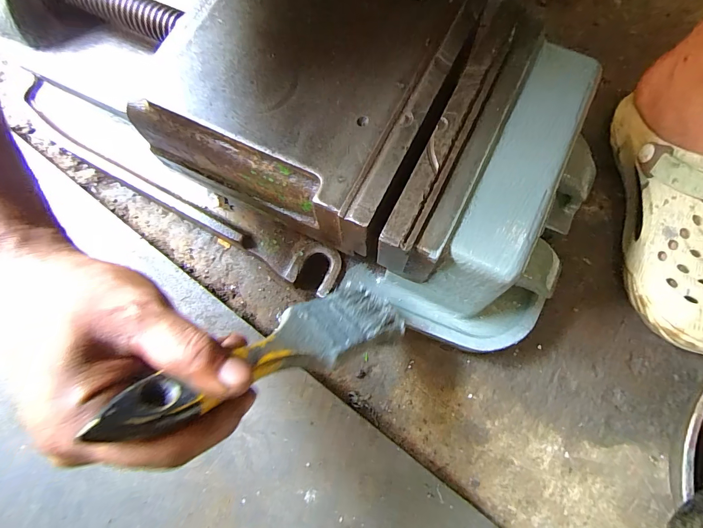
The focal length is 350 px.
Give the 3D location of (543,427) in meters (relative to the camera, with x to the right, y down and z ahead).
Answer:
(0.164, 0.140, 0.300)

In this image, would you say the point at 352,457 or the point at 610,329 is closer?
the point at 352,457

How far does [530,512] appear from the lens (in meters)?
0.285

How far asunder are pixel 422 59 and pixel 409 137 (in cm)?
6.6

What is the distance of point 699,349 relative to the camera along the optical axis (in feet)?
0.908

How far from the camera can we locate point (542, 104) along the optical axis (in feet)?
0.766

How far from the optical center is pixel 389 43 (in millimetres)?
249

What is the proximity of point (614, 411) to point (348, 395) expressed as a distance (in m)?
0.229

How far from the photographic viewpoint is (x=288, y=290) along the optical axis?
0.336 metres

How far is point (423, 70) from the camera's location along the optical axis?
236mm

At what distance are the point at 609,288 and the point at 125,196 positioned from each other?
0.496m

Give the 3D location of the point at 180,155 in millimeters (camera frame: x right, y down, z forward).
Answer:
(-133, -84, 273)

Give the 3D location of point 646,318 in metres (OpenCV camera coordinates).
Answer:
(0.253, 0.047, 0.301)

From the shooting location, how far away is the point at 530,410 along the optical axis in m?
0.304

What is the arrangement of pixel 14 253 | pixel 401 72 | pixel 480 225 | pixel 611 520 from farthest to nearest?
pixel 611 520 > pixel 401 72 > pixel 480 225 > pixel 14 253

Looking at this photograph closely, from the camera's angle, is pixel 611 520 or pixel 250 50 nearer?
pixel 250 50

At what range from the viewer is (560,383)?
31.0 centimetres

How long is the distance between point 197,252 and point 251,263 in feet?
0.193

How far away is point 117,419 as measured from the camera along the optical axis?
0.405 ft

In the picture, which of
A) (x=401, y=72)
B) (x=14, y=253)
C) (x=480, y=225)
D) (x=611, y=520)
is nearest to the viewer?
(x=14, y=253)

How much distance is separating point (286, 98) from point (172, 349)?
17.6cm

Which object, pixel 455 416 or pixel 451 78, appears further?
pixel 455 416

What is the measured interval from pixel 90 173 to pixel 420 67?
0.369 meters
